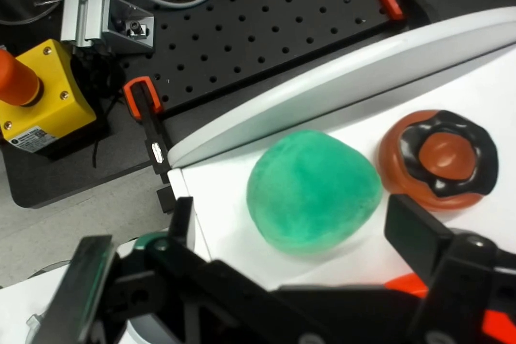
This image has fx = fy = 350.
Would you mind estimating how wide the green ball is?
2.5 inches
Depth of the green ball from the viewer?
6.3 inches
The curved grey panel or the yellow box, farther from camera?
The yellow box
